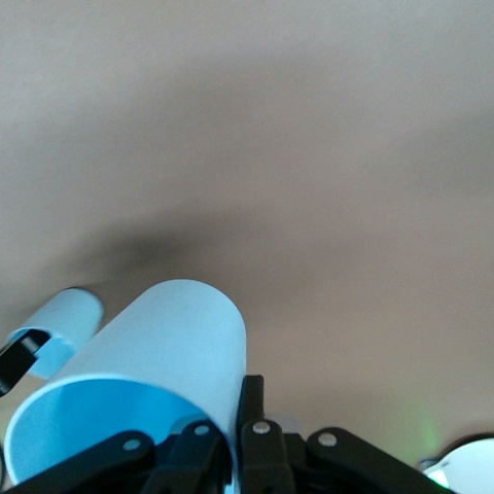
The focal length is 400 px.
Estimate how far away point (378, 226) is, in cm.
40.8
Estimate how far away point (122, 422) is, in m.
0.180
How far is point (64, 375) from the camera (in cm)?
12.3
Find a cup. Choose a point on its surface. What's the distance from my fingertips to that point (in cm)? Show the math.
Where the fingertips would meet: at (241, 393), depth ≈ 16.4 cm
Cup: at (152, 355), depth ≈ 13.2 cm
Ahead = object depth − fingertip depth = 13.2 − 16.4 = -3.2 cm
Right of the fingertips ≈ -2.7 cm
Down from the fingertips ≈ -2.4 cm
Straight-line distance = √(ahead² + right² + down²) = √((-3.2)² + (-2.7)² + (-2.4)²) = 4.8 cm
